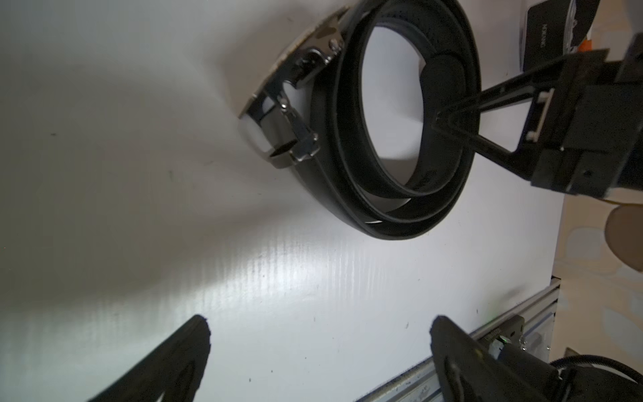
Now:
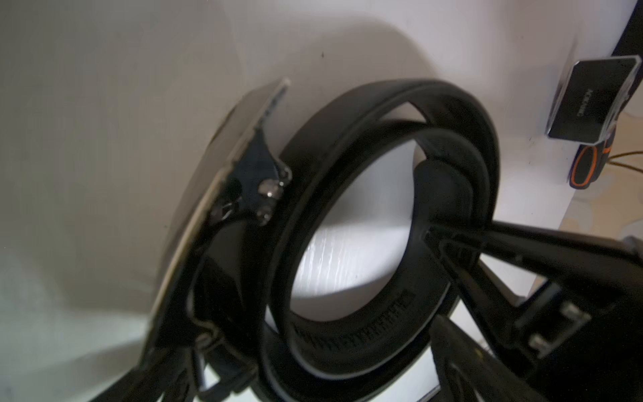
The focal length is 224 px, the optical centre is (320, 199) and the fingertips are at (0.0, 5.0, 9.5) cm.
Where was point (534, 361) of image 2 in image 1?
[533, 145]
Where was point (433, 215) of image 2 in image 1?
[439, 104]
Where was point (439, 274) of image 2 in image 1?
[452, 145]
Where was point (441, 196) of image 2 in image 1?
[442, 85]
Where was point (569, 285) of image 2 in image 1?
[536, 80]
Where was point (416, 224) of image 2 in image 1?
[428, 122]
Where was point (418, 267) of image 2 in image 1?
[434, 148]
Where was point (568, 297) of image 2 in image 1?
[539, 90]
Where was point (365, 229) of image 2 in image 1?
[389, 117]
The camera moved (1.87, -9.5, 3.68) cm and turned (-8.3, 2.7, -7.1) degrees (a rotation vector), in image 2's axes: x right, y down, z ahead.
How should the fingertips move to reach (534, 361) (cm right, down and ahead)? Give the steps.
In image 1: (533, 145)
Lens distortion: small
Without the rotation = (533, 145) rotated by (8.3, -2.7, 7.1) degrees = (528, 139)
Shift in y = 139 - 361 = -222 px
Pixels from centre = 139 - 199 = -60 px
Depth = (focal length * move down - pixels from centre * move ahead) / shift = (224 * (-9.5) - (-60) * 3.68) / (-222) = (-2128 - (-220.8)) / (-222) = -1907.2 / (-222) = 8.6 cm
Right of the camera: about 8.2 cm
Down from the camera: about 5.8 cm
Offset = (right, down, depth) - fingertips = (8.2, 5.8, 8.6) - (0.0, 5.0, 9.5) = (8.2, 0.8, -0.9) cm
Would closing now pinch that exact spot? no
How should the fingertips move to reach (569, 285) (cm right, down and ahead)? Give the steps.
In image 1: (536, 80)
Lens distortion: small, but non-square pixels can throw off triangulation
Depth by eye: about 8.8 cm
Right of the camera: about 9.9 cm
Down from the camera: about 3.1 cm
Offset = (right, down, depth) - fingertips = (9.9, 3.1, 8.8) - (0.0, 5.0, 9.5) = (9.9, -1.9, -0.7) cm
Would closing now pinch that exact spot? no
